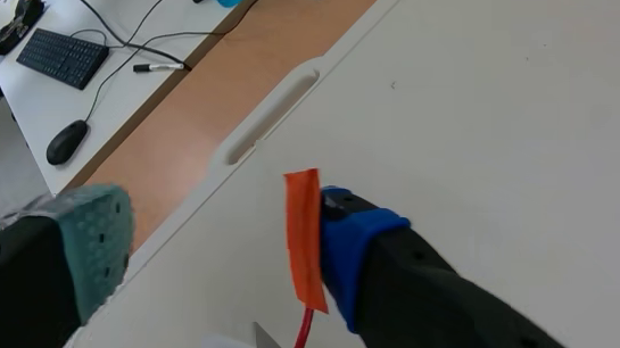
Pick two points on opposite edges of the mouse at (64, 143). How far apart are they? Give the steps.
Physical span ≈ 10.2 cm
Opposite edges: (51, 163), (80, 121)
Apparent span = √((80 - 51)² + (163 - 121)²) = 51 px
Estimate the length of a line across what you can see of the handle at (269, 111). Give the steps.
Physical span ≈ 12.2 cm
Opposite edges: (215, 166), (320, 61)
Apparent span = √((320 - 215)² + (166 - 61)²) = 148 px
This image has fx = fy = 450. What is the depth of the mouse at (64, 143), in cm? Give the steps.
Distance = focal length · physical span / apparent span = 450 · 10.2 / 51 = 90.0 cm
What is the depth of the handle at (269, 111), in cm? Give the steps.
Distance = focal length · physical span / apparent span = 450 · 12.2 / 148 = 37.1 cm
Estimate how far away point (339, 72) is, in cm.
34.7
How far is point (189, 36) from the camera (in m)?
0.88
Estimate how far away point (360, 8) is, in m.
0.70
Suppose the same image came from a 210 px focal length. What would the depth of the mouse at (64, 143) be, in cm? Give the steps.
Distance = focal length · physical span / apparent span = 210 · 10.2 / 51 = 42.0 cm
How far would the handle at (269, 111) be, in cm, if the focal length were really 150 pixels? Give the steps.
Distance = focal length · physical span / apparent span = 150 · 12.2 / 148 = 12.4 cm
